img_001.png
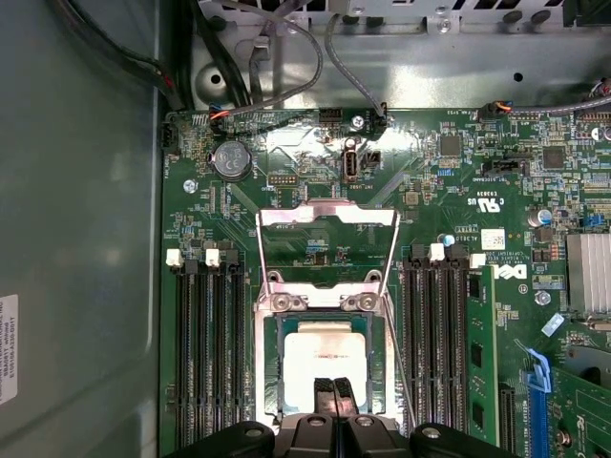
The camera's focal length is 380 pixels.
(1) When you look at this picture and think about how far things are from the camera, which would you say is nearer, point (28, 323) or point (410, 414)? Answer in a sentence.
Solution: Point (28, 323) is in front.
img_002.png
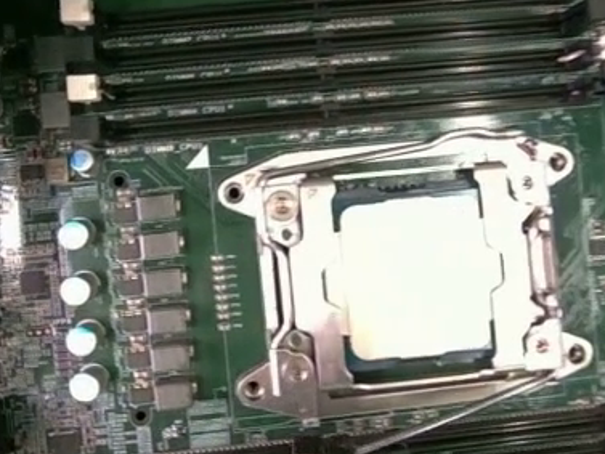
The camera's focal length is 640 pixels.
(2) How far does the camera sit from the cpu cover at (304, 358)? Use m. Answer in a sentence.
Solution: It's 0.176 meters away.
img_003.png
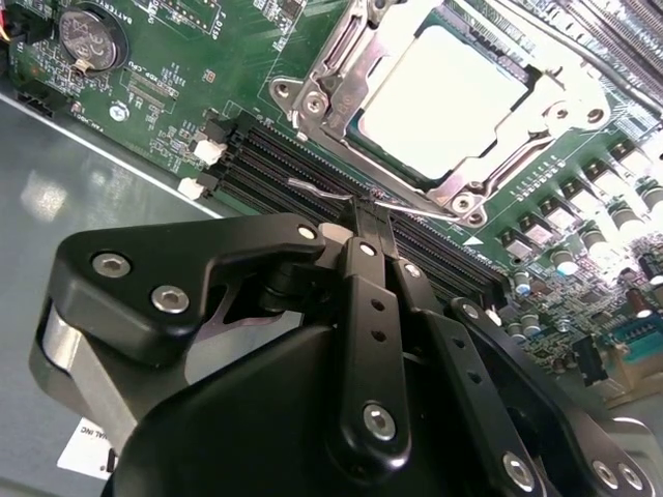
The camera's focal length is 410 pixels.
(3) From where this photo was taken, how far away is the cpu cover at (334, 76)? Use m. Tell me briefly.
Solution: Around 0.139 meters.
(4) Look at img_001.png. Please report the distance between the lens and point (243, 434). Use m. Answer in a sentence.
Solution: The camera is 0.099 meters from point (243, 434).
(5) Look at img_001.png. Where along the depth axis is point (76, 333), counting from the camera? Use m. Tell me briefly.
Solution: 0.140 meters or so.
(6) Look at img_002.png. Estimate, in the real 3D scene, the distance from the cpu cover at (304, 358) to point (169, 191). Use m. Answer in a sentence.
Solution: It comes to 0.059 meters.
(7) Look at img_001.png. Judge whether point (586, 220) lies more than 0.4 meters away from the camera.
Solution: no
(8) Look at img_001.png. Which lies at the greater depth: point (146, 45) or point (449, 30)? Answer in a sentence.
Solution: That would be point (449, 30).
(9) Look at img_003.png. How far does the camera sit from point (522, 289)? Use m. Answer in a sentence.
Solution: That's 0.186 meters.
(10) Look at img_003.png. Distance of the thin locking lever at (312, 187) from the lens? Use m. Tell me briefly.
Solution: About 0.171 meters from the camera.
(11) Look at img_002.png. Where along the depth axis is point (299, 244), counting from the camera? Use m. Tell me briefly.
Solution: 0.176 meters.
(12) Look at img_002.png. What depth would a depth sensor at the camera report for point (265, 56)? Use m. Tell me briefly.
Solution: 0.176 meters.
